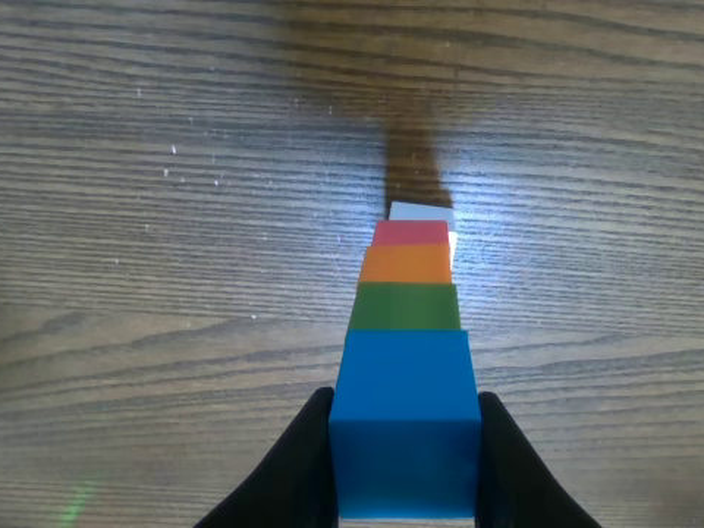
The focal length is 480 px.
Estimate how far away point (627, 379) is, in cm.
23.6
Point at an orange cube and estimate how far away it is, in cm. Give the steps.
Pixel: (415, 263)
Edges: (363, 264), (449, 264)
Span in pixels = 449 − 363 = 86 px
Actual span ≈ 2.3 cm
Distance = focal length × actual span / span in pixels = 480 × 2.3 / 86 = 12.8 cm
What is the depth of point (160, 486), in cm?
27.9
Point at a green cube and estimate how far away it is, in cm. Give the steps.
Pixel: (395, 307)
Edges: (354, 306), (456, 306)
Span in pixels = 456 − 354 = 102 px
Actual span ≈ 2.4 cm
Distance = focal length × actual span / span in pixels = 480 × 2.4 / 102 = 11.3 cm
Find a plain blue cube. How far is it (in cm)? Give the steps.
Pixel: (405, 423)
Edges: (330, 424), (480, 424)
Span in pixels = 480 − 330 = 150 px
Actual span ≈ 2.4 cm
Distance = focal length × actual span / span in pixels = 480 × 2.4 / 150 = 7.7 cm
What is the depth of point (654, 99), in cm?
17.7
